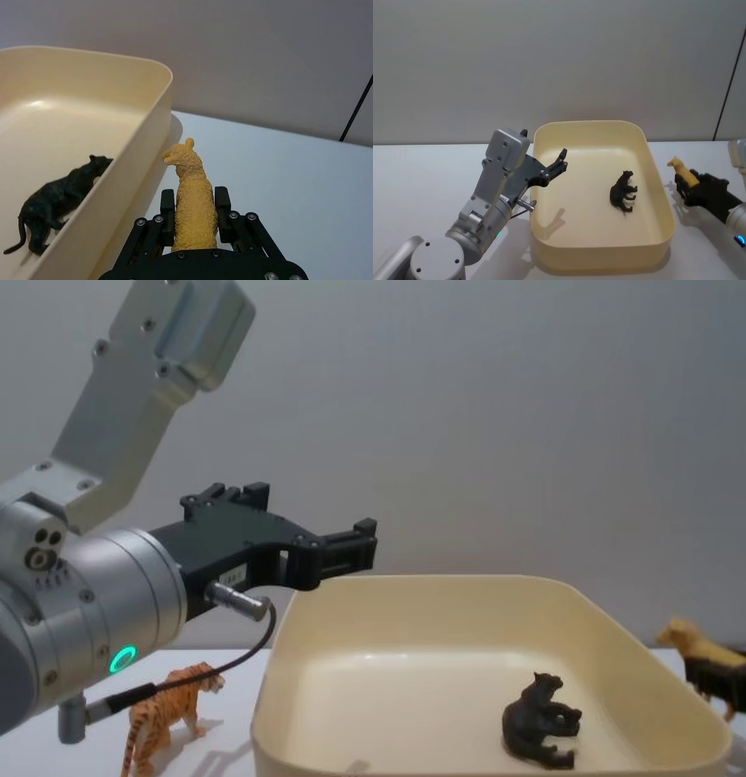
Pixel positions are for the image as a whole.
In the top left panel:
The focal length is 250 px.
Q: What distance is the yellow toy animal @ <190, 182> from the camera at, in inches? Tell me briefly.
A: The yellow toy animal @ <190, 182> sits 6.5 in from the camera.
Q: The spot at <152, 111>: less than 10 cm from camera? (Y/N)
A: N.
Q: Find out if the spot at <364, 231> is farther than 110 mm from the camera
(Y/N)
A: Y.
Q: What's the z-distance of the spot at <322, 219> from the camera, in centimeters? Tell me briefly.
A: The spot at <322, 219> sits 24.2 cm from the camera.
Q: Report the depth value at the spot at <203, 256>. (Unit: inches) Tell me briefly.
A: From where the picture was taken, the spot at <203, 256> is about 4.7 in away.
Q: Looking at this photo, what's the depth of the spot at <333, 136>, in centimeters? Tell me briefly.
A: In camera coordinates, the spot at <333, 136> has a depth of 33.6 cm.
